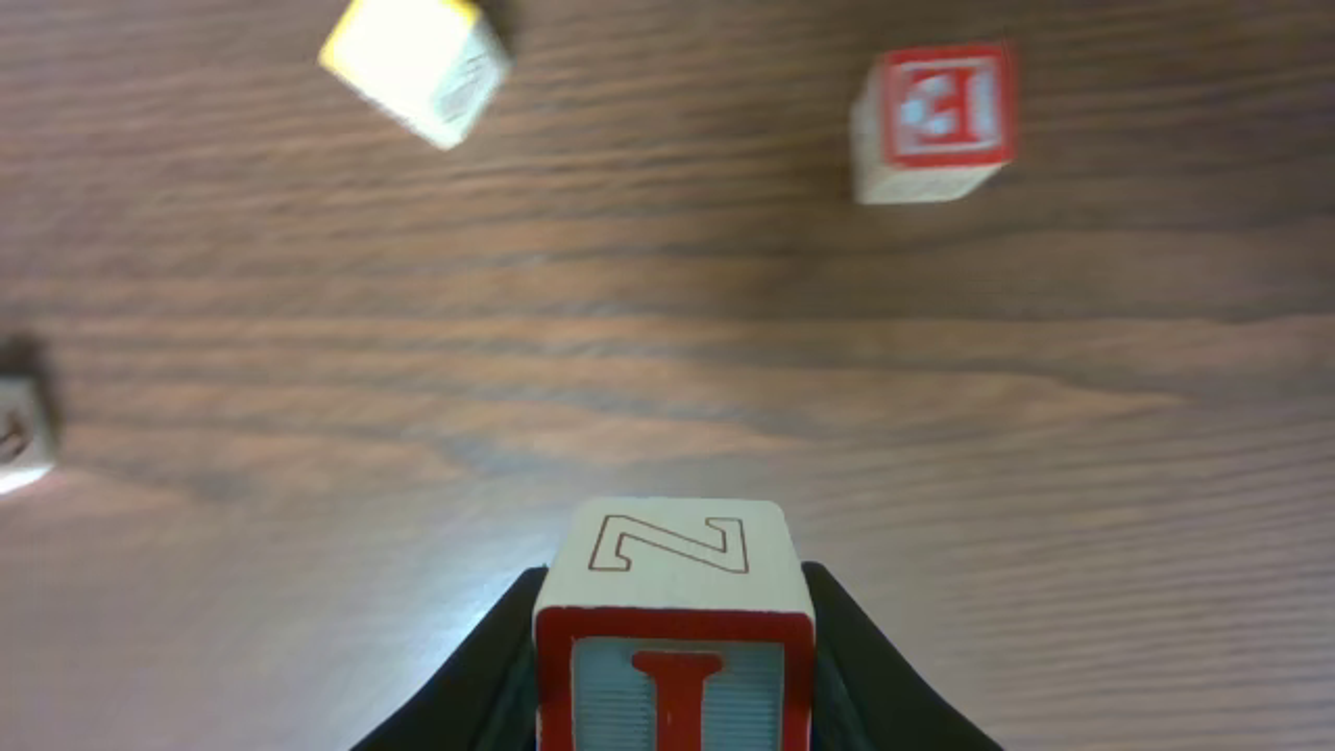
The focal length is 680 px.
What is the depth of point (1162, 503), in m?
0.184
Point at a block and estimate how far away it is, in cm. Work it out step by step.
Location: (674, 622)
Edge pixels: (535, 624), (814, 624)
Apparent size = 814 - 535 = 279 px
Actual size ~ 3.0 cm
Distance from the camera = focal length * actual size / apparent size = 680 * 3.0 / 279 = 7.3 cm
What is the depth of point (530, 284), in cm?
20.0
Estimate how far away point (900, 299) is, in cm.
19.1
